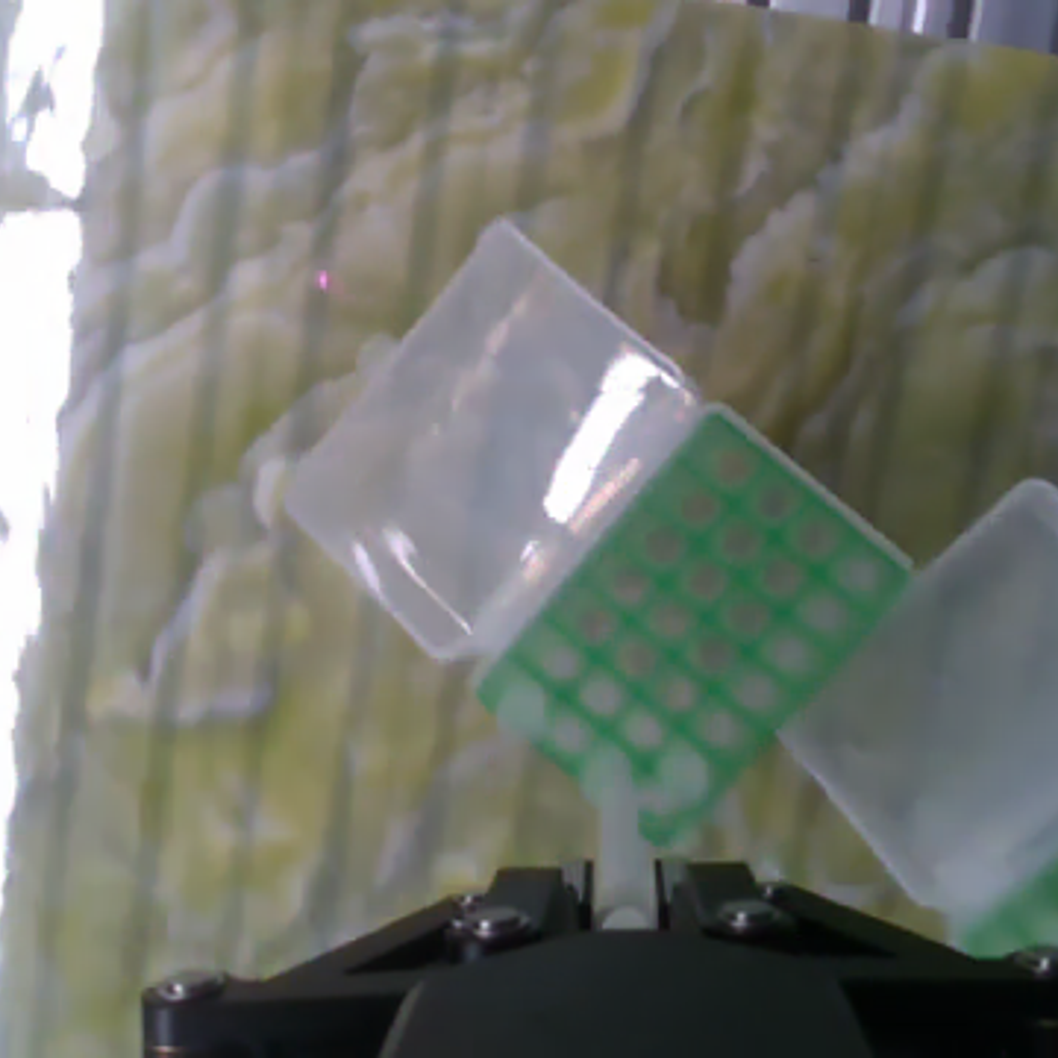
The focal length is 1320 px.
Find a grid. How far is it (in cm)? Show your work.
Position in the image: (739, 583)
Opposite edges: (573, 777), (819, 485)
Size in pixels = √((819 - 573)² + (777 - 485)²) = 382 px
True size ≈ 12.2 cm
Distance = focal length · true size / size in pixels = 1320 · 12.2 / 382 = 42.2 cm
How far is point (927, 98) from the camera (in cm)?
52.4
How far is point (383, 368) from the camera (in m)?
0.545
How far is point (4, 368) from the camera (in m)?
0.552
